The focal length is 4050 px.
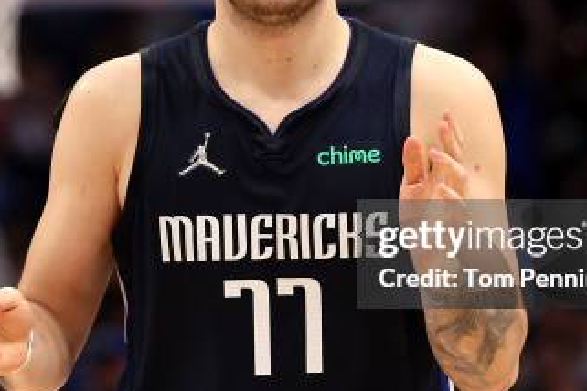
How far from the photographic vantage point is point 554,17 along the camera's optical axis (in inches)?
998

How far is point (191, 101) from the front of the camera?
361 inches

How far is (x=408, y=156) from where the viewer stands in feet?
27.1

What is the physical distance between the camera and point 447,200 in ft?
27.0

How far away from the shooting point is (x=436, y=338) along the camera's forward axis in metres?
8.59

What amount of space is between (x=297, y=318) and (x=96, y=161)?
2.10ft

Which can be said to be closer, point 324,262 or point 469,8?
point 324,262

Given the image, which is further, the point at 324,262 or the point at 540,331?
the point at 540,331

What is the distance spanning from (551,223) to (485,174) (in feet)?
2.63

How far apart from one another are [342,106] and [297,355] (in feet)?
2.01

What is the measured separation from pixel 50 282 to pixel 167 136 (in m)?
0.45

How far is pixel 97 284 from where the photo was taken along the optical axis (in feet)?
30.6

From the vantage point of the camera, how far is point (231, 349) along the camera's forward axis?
8.83m

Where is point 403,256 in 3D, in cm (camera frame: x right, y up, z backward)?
(24, -13, -873)

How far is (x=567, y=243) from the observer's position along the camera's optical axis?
31.4ft

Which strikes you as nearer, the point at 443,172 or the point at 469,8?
the point at 443,172

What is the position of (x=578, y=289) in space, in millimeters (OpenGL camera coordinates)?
(676, -223, -9605)

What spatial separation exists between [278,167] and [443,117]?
2.20 ft

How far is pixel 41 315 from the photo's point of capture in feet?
30.0

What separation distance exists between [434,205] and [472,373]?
18.8 inches

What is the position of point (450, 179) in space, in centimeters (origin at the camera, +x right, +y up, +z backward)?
(32, 3, -825)
